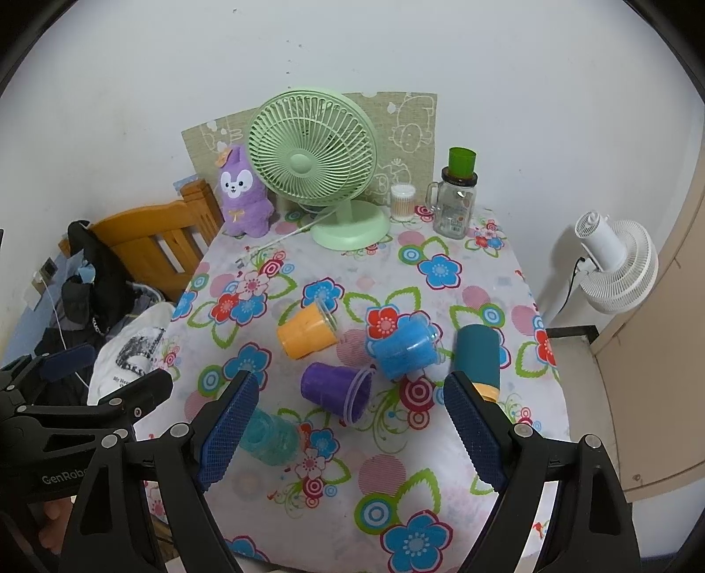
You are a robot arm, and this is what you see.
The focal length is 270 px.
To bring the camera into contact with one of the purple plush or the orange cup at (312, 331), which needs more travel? the purple plush
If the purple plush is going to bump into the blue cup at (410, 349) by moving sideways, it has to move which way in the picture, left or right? right
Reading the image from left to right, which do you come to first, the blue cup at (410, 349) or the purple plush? the purple plush
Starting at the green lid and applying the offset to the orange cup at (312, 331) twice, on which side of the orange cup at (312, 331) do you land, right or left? left
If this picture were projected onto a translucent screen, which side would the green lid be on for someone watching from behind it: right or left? left
